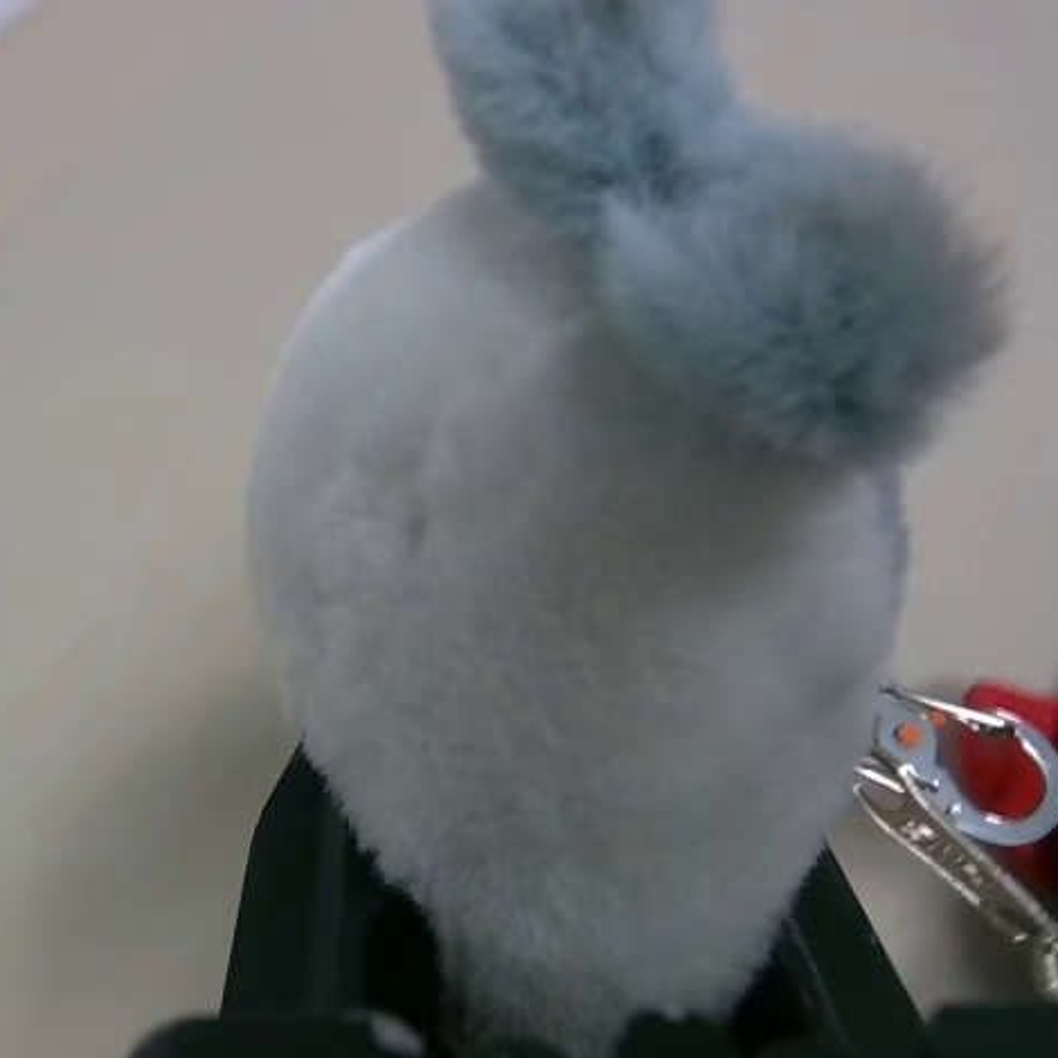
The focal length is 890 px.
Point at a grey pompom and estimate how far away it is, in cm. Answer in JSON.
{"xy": [584, 678], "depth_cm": 5.8}
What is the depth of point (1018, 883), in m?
0.111
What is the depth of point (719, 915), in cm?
5.9
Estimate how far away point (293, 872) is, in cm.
6.6
